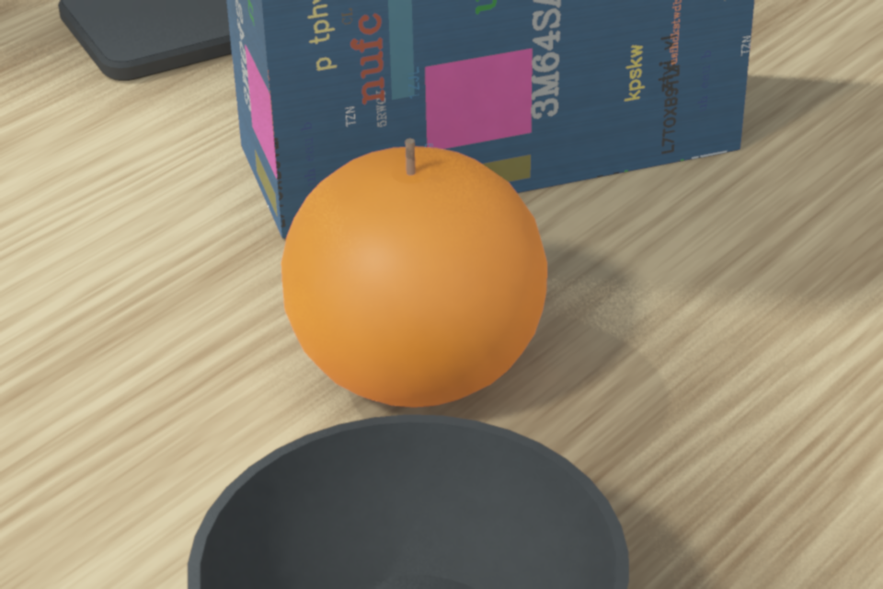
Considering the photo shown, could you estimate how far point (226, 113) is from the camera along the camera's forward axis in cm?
65.1

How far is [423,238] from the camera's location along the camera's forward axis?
47.3cm

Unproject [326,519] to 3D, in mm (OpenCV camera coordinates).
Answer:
(-29, 57, 454)

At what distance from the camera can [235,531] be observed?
0.435 metres

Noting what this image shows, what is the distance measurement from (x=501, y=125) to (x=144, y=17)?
0.181 meters

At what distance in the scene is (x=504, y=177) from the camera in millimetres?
598

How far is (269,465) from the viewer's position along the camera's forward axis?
1.448ft

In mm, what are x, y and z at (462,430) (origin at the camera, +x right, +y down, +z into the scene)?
(5, 34, 452)

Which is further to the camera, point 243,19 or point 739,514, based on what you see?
point 243,19

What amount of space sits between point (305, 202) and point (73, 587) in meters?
0.123

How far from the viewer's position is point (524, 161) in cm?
59.7

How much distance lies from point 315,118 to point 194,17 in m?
0.152

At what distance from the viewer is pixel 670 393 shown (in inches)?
20.42

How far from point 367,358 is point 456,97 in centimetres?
12.6

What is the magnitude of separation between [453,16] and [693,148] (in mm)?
109

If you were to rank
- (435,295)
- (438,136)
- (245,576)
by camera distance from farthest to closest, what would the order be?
(438,136), (435,295), (245,576)

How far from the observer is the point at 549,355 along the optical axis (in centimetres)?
53.4

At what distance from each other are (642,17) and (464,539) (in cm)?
20.4

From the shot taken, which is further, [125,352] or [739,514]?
[125,352]

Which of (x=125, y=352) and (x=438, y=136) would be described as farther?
(x=438, y=136)

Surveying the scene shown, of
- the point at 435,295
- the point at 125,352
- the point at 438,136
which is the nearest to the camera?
the point at 435,295

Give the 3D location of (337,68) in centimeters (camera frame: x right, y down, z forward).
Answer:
(-3.2, -7.0, 55.4)

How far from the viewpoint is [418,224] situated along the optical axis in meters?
0.474
